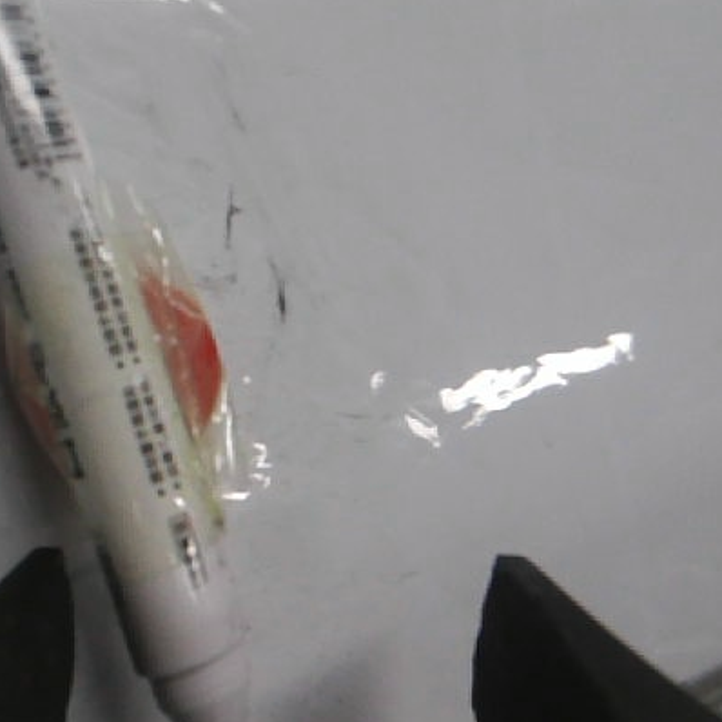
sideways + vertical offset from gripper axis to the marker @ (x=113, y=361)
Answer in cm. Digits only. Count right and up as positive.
[-2.1, 3.1]
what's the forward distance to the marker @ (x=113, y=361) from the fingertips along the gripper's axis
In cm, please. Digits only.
1.2
